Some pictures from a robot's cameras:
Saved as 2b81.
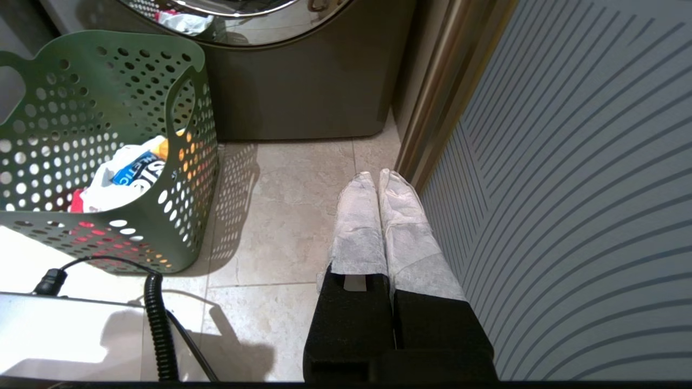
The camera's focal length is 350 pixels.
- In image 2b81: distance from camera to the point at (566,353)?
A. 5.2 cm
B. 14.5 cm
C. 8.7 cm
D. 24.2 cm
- D. 24.2 cm
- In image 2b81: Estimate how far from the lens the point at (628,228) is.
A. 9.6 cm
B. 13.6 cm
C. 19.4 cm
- C. 19.4 cm
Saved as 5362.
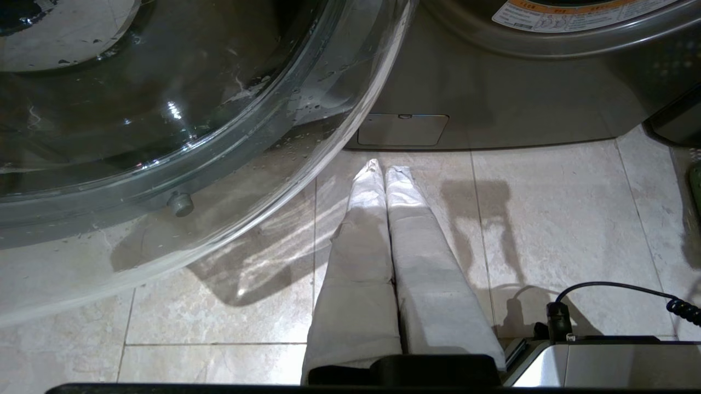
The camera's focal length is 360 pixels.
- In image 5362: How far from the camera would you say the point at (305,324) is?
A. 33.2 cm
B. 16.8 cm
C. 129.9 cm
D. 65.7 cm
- D. 65.7 cm
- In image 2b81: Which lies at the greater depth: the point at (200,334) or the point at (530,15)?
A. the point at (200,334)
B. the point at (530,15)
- A. the point at (200,334)
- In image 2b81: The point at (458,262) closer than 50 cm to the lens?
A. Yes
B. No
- A. Yes
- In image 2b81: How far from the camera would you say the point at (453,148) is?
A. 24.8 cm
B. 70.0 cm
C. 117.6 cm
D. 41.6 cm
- D. 41.6 cm
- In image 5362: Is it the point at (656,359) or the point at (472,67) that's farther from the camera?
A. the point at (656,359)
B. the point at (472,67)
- B. the point at (472,67)
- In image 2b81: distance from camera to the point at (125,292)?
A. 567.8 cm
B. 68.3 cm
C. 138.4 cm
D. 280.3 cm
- B. 68.3 cm
